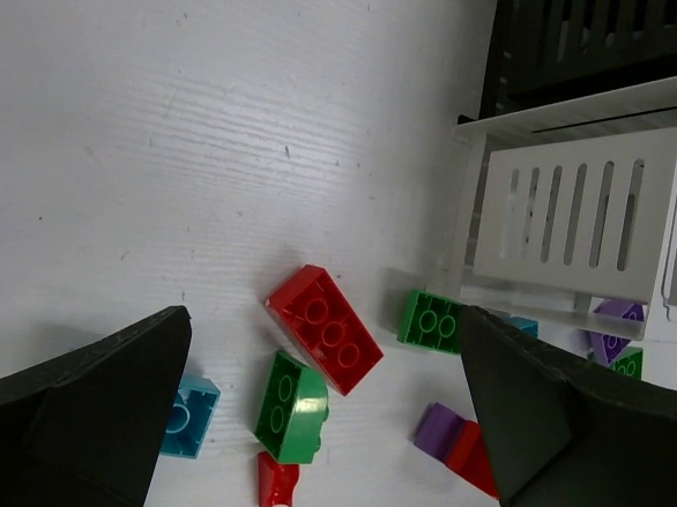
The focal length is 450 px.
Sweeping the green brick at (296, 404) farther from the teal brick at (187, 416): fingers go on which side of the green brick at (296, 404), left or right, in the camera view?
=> Left
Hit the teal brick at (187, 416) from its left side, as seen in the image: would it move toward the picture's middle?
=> Yes
